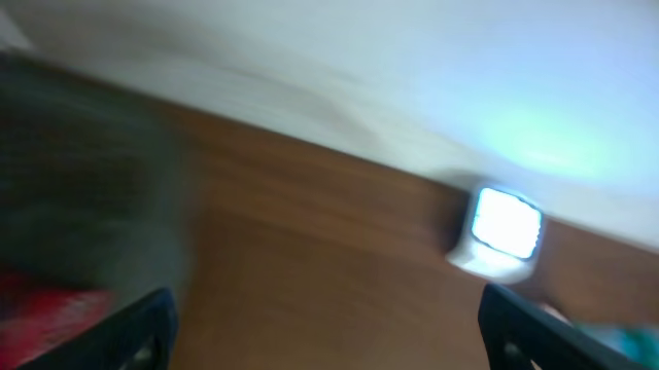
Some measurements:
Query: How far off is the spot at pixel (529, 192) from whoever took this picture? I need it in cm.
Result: Somewhere near 56.1 centimeters.
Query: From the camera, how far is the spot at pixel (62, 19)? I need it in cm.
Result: I'd estimate 44.4 centimeters.
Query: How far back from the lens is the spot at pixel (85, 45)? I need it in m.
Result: Its depth is about 0.481 meters.
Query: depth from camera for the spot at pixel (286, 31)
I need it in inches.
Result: Maybe 14.9 inches.
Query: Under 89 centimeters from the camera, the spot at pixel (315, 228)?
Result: Yes.
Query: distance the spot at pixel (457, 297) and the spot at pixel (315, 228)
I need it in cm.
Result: Around 24.4 centimeters, point to point.
